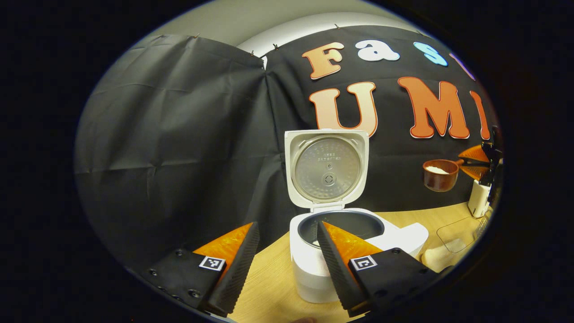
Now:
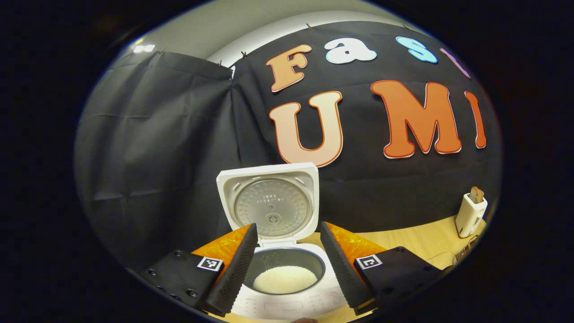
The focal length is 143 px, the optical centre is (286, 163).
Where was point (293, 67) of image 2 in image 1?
[329, 60]
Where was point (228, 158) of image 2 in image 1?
[265, 136]
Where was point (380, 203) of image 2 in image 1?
[407, 178]
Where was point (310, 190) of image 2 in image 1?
[361, 153]
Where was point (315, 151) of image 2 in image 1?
[354, 130]
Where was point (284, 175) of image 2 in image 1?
[343, 136]
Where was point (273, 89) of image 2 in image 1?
[312, 76]
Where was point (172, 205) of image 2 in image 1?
[207, 178]
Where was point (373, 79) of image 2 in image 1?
[399, 75]
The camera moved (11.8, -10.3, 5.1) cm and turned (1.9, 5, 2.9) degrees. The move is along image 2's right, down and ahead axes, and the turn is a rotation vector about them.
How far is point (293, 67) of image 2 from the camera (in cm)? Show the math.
In image 1: (329, 60)
Lens distortion: too large to triangulate
Estimated depth ≈ 53.1 cm
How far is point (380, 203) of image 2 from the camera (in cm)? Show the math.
In image 1: (407, 178)
Lens distortion: too large to triangulate
Estimated depth ≈ 42.5 cm
